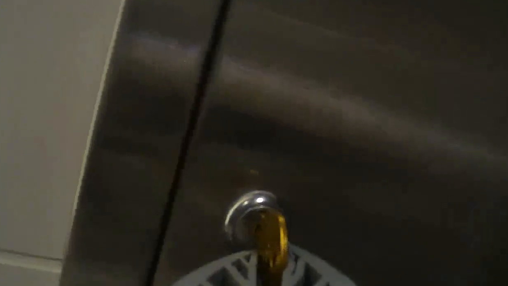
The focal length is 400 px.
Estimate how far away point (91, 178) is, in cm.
9.8
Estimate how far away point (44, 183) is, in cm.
9.3
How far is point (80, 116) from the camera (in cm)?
9.2
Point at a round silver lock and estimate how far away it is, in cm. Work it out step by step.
Pixel: (247, 213)
Opposite edges: (227, 238), (268, 191)
Apparent size = sqrt((268 - 227)**2 + (238 - 191)**2) = 62 px
True size ~ 1.8 cm
Depth = focal length * true size / apparent size = 400 * 1.8 / 62 = 11.6 cm
